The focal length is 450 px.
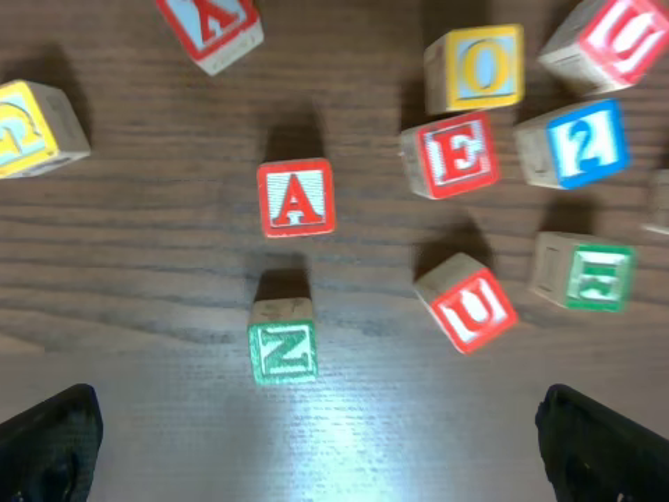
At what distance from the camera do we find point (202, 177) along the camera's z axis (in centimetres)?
20.8

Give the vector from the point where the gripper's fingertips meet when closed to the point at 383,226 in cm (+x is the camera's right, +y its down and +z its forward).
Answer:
(2.9, -4.6, 12.5)

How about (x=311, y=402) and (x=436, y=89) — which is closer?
(x=436, y=89)

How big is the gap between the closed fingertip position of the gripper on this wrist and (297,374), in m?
0.11

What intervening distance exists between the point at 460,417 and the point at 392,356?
54 millimetres

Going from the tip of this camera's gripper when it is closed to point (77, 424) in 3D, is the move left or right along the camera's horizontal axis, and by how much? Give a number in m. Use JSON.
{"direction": "left", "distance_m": 0.046}

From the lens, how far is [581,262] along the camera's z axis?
0.20 metres

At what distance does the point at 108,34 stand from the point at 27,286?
12.4 centimetres

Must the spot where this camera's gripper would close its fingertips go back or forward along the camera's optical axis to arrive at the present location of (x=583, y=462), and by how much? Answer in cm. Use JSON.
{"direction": "back", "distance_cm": 1.7}

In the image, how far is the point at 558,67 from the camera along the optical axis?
205mm

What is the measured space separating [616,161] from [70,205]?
9.48 inches

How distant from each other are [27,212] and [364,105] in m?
0.17

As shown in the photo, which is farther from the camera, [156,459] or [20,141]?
[156,459]

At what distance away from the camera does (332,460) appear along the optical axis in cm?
24.6

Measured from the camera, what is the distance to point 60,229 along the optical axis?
207mm

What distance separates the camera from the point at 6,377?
220 mm

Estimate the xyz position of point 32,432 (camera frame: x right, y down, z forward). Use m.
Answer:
(-0.051, 0.031, 0.074)

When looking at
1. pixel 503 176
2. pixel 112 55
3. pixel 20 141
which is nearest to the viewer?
pixel 20 141

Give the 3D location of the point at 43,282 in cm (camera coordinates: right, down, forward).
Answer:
(-14.1, 1.5, 21.2)

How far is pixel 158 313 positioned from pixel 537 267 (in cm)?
18.8

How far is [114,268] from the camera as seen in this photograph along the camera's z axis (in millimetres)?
214

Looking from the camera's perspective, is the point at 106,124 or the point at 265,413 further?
the point at 265,413

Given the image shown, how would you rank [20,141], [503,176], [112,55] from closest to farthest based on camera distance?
[20,141] → [112,55] → [503,176]

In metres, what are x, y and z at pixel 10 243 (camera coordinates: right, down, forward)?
(-0.154, -0.004, 0.207)

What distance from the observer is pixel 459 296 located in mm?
198

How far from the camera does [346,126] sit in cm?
20.8

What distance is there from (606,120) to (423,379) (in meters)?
0.15
